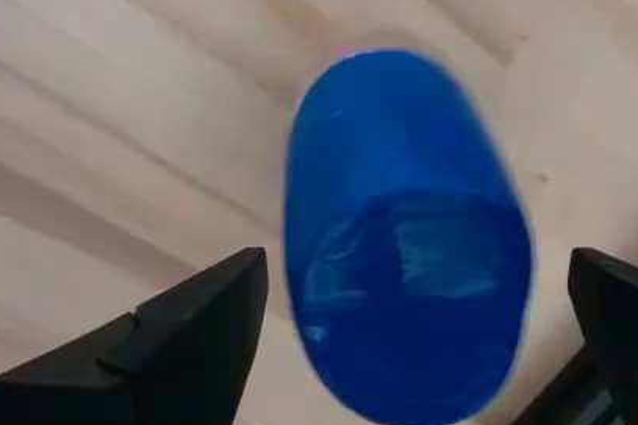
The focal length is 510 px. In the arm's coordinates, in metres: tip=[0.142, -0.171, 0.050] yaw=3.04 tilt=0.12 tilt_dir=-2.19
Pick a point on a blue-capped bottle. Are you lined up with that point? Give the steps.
Blue-capped bottle: pixel (407, 239)
Spot straight below the gripper: (426, 265)
Gap right in the image ≈ -0.008 m
Gap up in the image ≈ 0.015 m
Image right, in the arm's axes = (cos(yaw), sin(yaw)) = (cos(3.04), sin(3.04)) = (-0.995, 0.101)
Image up, in the arm's axes = (-sin(yaw), cos(yaw)) = (-0.101, -0.995)
Move = gap right * image right + gap up * image up = -0.008 * (-0.995, 0.101) + 0.015 * (-0.101, -0.995) = (0.006, -0.016) m
Target = tip + move = (0.142, -0.171) + (0.006, -0.016) = (0.148, -0.187) m
Length of the move = sqrt(0.006^2 + (-0.016)^2) = 0.017 m
Lined up (within 0.02 m)? 0.017 < 0.02, so yes
